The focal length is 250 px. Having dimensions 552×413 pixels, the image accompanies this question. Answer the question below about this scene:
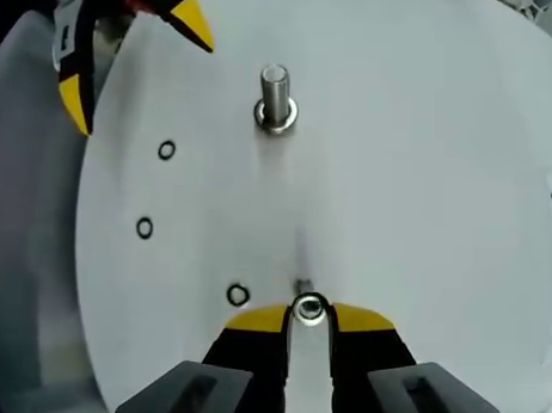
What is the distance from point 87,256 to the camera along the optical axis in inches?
7.97

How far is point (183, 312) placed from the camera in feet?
0.629

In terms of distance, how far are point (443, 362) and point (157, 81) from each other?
0.413m

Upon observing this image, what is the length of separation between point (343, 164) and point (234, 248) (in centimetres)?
11.4

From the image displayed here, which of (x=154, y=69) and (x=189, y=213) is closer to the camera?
(x=189, y=213)

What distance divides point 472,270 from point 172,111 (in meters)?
0.331

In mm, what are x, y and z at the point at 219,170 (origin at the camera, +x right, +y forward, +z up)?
(-48, 209, 30)

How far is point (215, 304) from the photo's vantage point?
0.630ft

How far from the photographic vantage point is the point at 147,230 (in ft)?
0.668

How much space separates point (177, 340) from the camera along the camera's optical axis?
188mm

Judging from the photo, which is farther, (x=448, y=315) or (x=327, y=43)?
(x=327, y=43)

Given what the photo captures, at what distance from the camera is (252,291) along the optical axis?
0.193 m

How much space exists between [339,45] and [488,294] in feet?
1.014

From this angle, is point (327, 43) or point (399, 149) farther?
point (327, 43)

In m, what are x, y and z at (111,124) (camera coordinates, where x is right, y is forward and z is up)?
(-0.181, 0.223, 0.085)

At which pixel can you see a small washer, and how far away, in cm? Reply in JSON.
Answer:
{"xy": [310, 307], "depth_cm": 12.8}

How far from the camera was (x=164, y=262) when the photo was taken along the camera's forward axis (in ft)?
0.653

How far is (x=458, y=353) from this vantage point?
0.565ft

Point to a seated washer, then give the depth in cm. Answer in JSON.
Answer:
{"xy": [275, 121], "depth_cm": 19.5}
